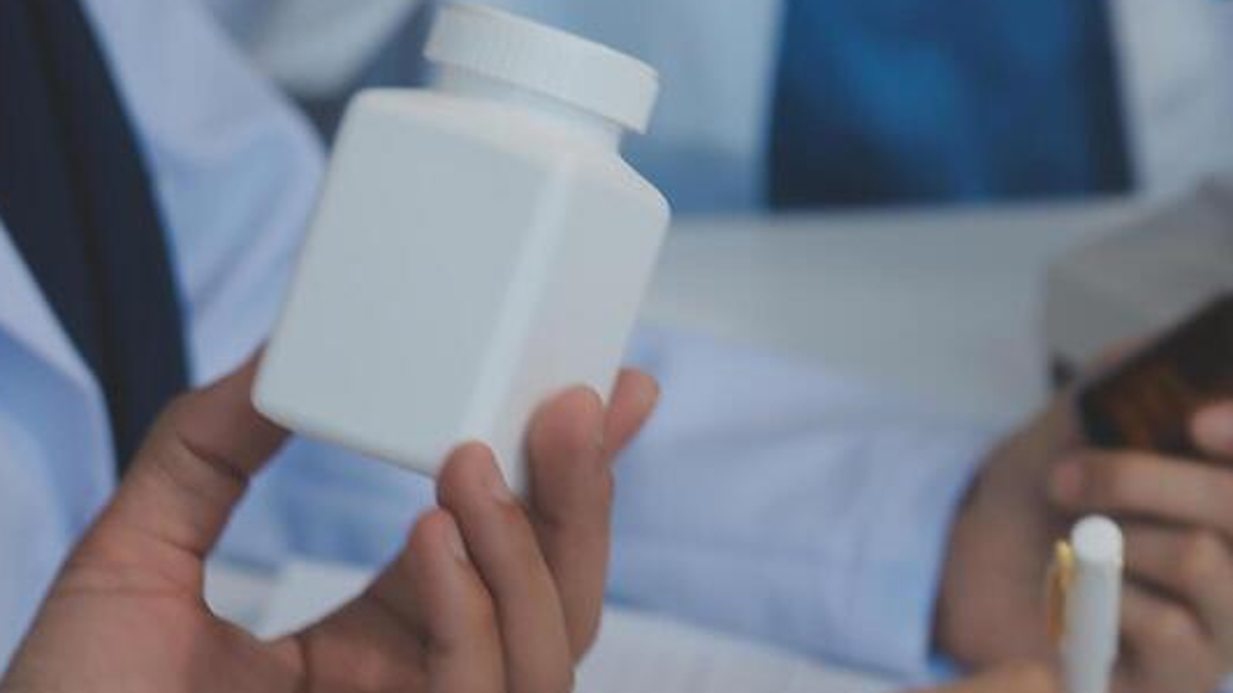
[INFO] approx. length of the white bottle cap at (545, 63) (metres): 0.042
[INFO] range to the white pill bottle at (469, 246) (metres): 0.735
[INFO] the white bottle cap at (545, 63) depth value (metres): 0.739
